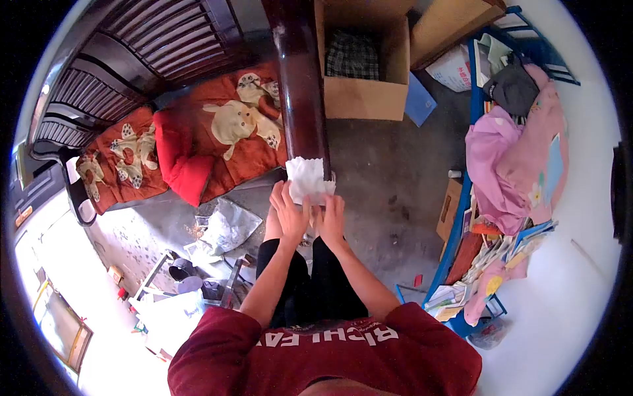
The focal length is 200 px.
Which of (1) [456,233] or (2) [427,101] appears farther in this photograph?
(2) [427,101]

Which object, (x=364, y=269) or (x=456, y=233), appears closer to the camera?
(x=364, y=269)

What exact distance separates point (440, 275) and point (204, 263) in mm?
1566

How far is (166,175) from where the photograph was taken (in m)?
0.607

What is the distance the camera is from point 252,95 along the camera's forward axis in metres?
0.624

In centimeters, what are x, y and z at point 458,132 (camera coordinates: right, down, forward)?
(87.4, -37.9, 98.8)

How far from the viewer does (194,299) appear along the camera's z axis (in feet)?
2.764

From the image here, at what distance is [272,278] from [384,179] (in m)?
0.946

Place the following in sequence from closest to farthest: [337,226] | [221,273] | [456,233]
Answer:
[337,226]
[456,233]
[221,273]

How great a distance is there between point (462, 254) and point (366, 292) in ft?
2.438

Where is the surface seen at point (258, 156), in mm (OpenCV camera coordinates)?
(-210, -135, 695)

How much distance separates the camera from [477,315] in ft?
2.356

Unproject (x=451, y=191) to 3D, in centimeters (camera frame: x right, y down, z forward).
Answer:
(90.4, -1.6, 114.6)

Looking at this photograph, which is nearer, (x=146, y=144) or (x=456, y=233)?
(x=146, y=144)

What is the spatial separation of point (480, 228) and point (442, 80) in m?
0.774

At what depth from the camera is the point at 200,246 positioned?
1127mm

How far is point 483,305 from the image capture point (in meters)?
0.698

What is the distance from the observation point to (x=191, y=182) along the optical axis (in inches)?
26.13

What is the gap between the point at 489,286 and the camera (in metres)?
0.679

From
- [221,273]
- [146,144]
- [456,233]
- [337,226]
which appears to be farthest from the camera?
[221,273]

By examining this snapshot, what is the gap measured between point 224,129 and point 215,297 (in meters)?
1.258

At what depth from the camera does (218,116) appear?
0.637m

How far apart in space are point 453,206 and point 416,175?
1.244 feet
